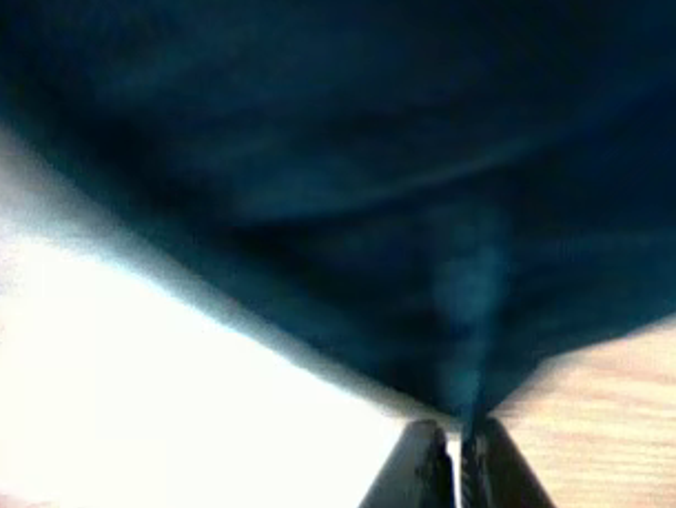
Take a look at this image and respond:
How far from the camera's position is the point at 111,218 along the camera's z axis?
106mm

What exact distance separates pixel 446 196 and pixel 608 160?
23mm

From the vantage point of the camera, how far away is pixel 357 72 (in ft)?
0.286

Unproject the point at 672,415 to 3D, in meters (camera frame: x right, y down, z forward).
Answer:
(0.072, 0.035, 0.149)

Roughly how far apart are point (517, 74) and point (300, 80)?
0.027 metres

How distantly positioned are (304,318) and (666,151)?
64 millimetres

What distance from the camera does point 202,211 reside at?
4.17 inches

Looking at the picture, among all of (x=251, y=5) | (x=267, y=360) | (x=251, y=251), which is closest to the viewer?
(x=251, y=5)

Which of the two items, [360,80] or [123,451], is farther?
[123,451]

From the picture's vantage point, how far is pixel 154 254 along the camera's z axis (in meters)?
0.112

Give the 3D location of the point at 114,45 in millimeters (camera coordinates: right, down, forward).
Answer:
(-25, -24, 86)

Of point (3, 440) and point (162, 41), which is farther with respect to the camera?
point (3, 440)

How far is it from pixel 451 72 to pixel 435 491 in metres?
0.049

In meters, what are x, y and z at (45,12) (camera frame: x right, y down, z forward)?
(-0.032, -0.027, 0.083)

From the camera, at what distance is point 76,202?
0.104 metres

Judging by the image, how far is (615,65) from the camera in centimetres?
8.4

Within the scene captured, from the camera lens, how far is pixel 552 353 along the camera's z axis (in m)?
0.131

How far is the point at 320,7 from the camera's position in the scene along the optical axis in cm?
8.1

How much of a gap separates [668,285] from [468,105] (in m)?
0.051

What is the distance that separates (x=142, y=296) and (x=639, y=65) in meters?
0.082

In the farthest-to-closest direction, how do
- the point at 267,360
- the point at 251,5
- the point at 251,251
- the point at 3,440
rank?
1. the point at 3,440
2. the point at 267,360
3. the point at 251,251
4. the point at 251,5

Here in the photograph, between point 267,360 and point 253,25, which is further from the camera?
point 267,360

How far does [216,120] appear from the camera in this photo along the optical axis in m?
0.093
